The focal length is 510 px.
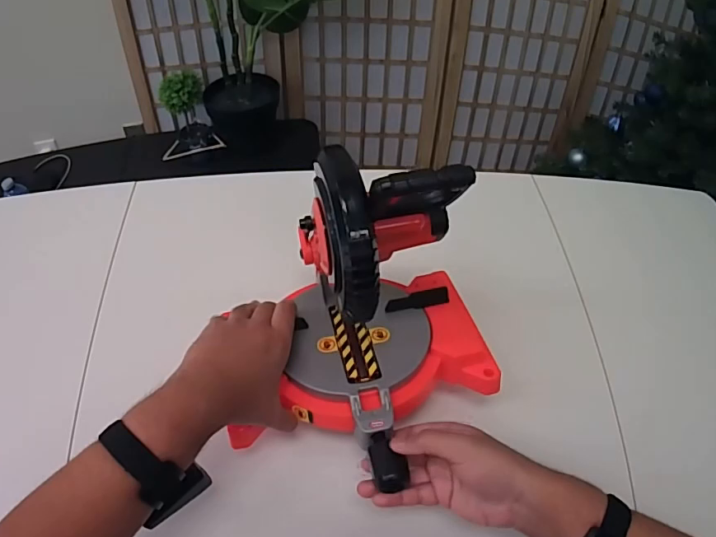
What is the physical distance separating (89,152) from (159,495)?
1.192 metres

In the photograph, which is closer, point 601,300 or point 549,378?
point 549,378

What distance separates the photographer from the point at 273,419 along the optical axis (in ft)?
1.324

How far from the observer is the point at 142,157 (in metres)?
1.202

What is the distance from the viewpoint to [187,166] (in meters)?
1.203

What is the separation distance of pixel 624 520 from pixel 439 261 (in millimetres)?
382

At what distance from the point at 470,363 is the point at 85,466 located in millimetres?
340

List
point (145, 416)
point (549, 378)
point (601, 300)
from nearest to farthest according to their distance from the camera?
point (145, 416), point (549, 378), point (601, 300)

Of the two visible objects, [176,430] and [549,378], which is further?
[549,378]

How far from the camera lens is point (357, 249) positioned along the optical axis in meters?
0.346

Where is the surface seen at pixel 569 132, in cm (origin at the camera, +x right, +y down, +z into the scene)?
(61.5, -39.9, 133.8)

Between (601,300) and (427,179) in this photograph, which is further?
(601,300)

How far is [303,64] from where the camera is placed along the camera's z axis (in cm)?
121.1

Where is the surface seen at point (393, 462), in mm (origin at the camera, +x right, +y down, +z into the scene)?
(30, 151, 376)

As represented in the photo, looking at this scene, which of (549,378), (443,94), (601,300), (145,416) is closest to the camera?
(145,416)

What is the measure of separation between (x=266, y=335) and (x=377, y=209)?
0.148 meters

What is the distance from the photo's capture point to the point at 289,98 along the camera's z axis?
129.2 cm

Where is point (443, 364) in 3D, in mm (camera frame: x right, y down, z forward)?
(80, 87, 459)

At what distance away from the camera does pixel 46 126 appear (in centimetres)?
128.3

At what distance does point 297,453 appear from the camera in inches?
18.57

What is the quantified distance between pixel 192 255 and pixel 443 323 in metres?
0.373

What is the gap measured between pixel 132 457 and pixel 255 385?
0.376 feet

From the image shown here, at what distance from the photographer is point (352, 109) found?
4.344ft
